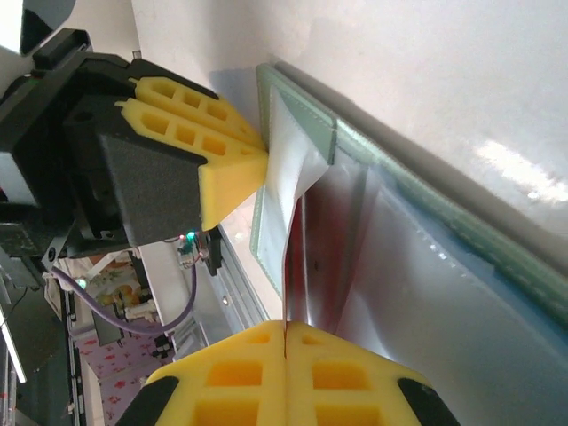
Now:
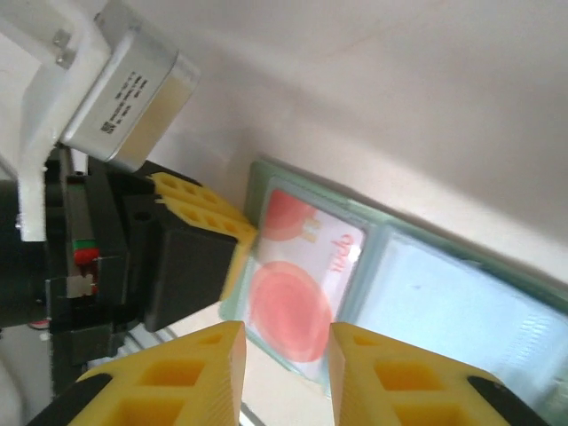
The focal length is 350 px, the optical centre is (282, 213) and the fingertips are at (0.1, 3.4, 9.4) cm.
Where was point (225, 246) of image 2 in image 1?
[183, 165]
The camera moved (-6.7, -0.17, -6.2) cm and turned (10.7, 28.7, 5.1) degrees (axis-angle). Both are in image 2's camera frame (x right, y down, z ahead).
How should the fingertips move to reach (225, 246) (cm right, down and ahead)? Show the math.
Match in image 1: (183, 165)
Lens distortion: small
Without the rotation = (183, 165) rotated by (-10.7, -28.7, -5.1) degrees = (-63, 249)
Parallax in x = -63 − 225 = -288 px
Pixels from centre = -63 − 282 = -345 px
Depth = (focal length × move right − pixels from centre × move ahead) ÷ parallax = (350 × (-6.7) − (-345) × (-6.2)) ÷ (-288) = (-2345 − 2139) ÷ (-288) = -4484 ÷ (-288) = 15.6 cm
Right of the camera = (x − centre x) × depth ÷ focal length = (225 − 282) × 15.6 ÷ 350 = -2.5 cm
Down from the camera = (y − centre y) × depth ÷ focal length = (246 − 213) × 15.6 ÷ 350 = 1.5 cm
From the fingertips = (right, down, depth) − fingertips = (-2.5, 1.5, 15.6) − (0.1, 3.4, 9.4) = (-2.6, -1.9, 6.2) cm
Between the fingers? no
